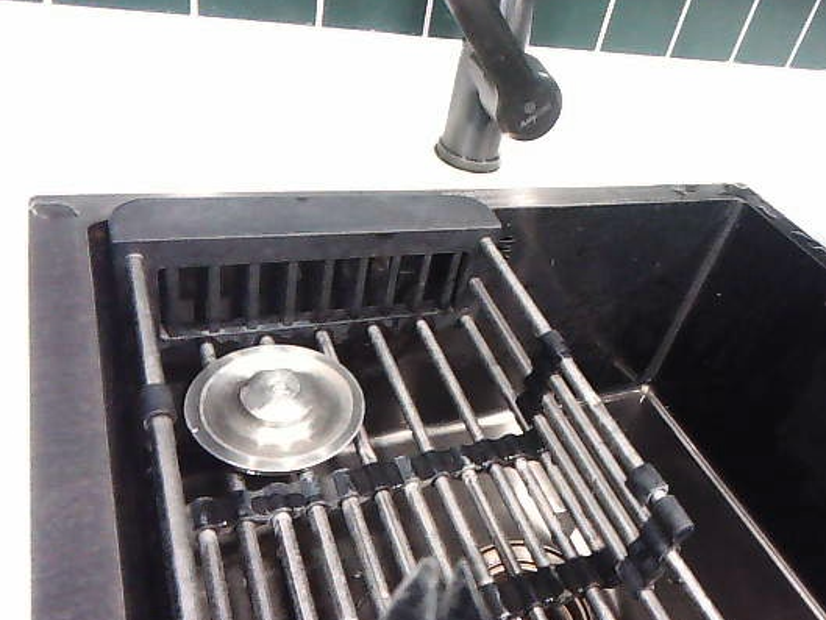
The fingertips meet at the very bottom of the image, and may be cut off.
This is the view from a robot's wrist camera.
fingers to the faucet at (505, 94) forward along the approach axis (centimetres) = 35.0
